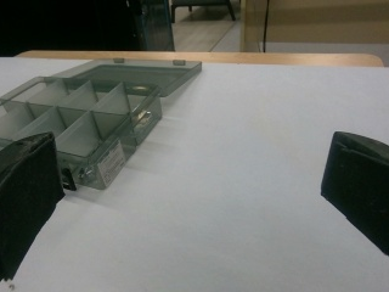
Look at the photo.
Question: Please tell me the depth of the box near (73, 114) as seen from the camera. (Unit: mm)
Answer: 273

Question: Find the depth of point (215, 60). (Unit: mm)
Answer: 485

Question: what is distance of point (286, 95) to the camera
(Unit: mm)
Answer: 329

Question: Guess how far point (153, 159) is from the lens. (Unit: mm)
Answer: 259

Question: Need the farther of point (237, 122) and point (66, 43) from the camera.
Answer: point (66, 43)

